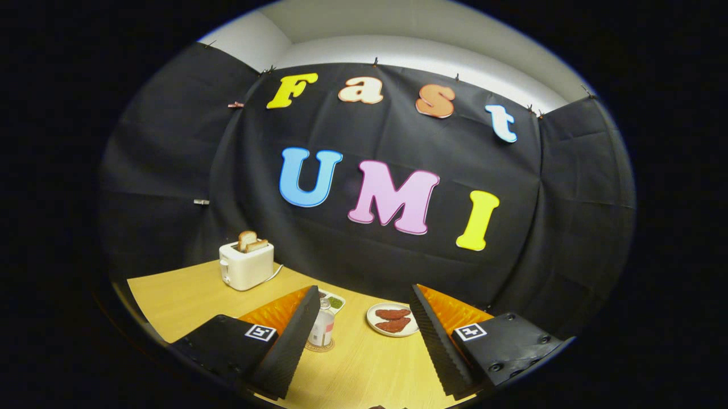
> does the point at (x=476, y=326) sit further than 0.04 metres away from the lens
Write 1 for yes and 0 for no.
1
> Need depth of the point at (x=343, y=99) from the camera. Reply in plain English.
I'd estimate 0.787 metres.
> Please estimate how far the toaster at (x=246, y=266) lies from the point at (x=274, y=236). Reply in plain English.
Around 0.348 metres, point to point.
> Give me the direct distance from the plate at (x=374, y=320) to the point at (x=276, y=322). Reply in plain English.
~0.572 metres
